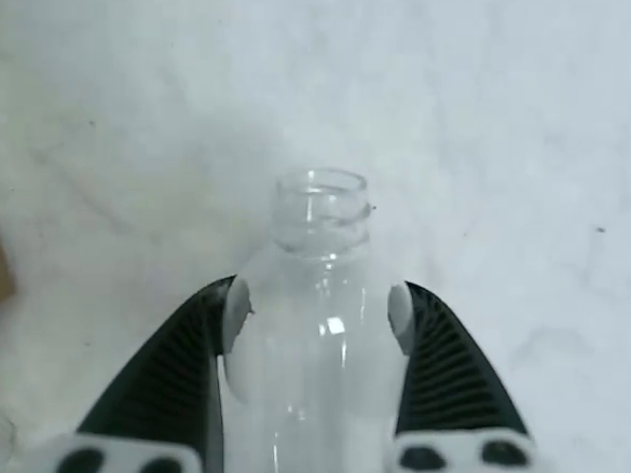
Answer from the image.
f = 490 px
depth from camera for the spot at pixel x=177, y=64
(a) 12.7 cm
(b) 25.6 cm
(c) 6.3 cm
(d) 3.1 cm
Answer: a
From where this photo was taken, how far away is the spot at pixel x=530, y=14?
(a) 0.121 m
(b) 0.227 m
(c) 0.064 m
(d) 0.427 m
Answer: a
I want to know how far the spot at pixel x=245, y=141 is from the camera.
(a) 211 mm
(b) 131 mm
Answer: b
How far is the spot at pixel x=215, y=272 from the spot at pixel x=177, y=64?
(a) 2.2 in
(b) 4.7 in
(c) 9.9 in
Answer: a
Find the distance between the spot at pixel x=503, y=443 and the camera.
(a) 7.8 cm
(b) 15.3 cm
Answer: a
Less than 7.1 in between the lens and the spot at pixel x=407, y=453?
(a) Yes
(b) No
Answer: a
